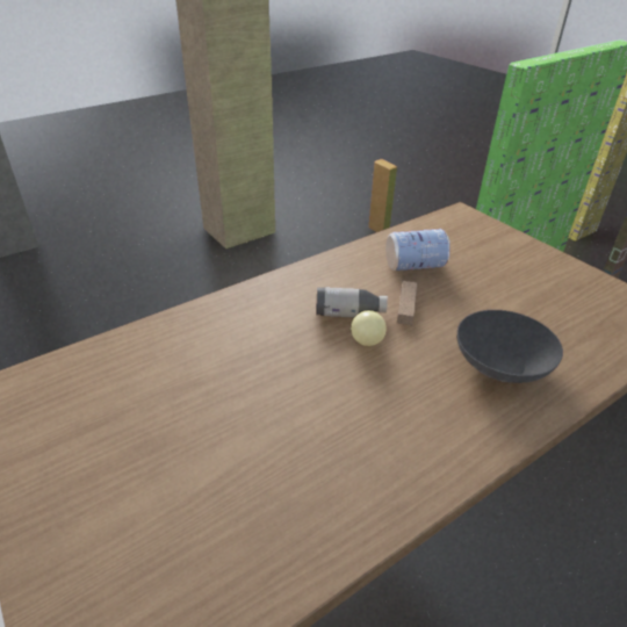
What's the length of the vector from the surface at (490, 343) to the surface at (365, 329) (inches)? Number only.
8.4
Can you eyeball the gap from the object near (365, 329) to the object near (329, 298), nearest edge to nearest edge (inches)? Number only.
0.8
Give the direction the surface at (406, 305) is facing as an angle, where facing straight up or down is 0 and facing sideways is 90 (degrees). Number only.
0
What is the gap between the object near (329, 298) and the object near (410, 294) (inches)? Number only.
0.8
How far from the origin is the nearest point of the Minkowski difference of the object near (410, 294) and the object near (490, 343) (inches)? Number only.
3.4
